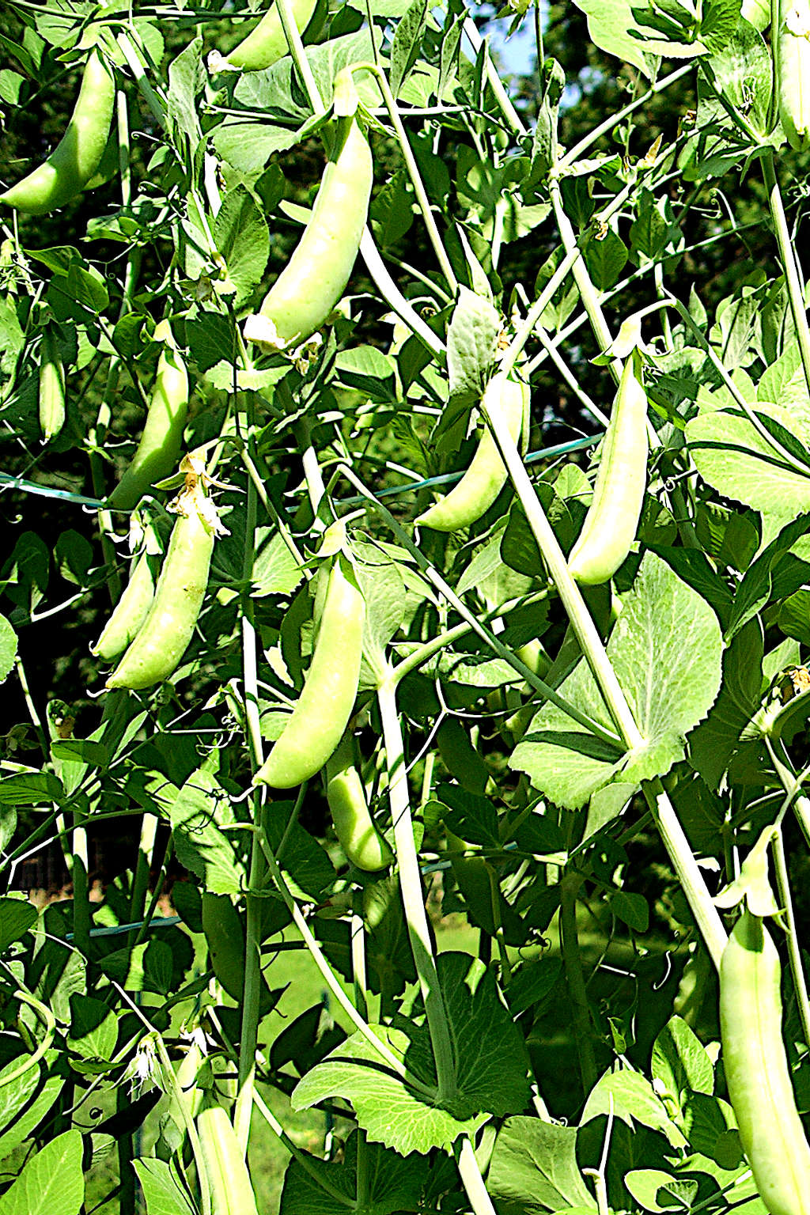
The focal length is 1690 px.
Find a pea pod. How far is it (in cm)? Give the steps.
Position in the image: (322, 238)
Edge pixels: (281, 348), (349, 70)
Size in the image = sqrt((349 - 281)**2 + (348 - 70)**2) = 286 px
Physical size ~ 7.4 cm
Distance = focal length * physical size / size in the image = 1690 * 7.4 / 286 = 43.7 cm
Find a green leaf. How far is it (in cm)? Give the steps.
Position in the image: (649, 682)
Edge pixels: (554, 800), (702, 599)
Size in the image = sqrt((702 - 554)**2 + (800 - 599)**2) = 250 px
Physical size ~ 6.6 cm
Distance = focal length * physical size / size in the image = 1690 * 6.6 / 250 = 44.6 cm
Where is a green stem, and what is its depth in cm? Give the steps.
Position in the image: (258, 849)
Edge pixels: (243, 1151), (253, 485)
Size in the image = sqrt((253 - 243)**2 + (1151 - 485)**2) = 666 px
Physical size ~ 20.1 cm
Distance = focal length * physical size / size in the image = 1690 * 20.1 / 666 = 51.0 cm
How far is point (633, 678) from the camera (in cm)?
45.3
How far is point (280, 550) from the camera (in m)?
0.559
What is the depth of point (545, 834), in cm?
57.2
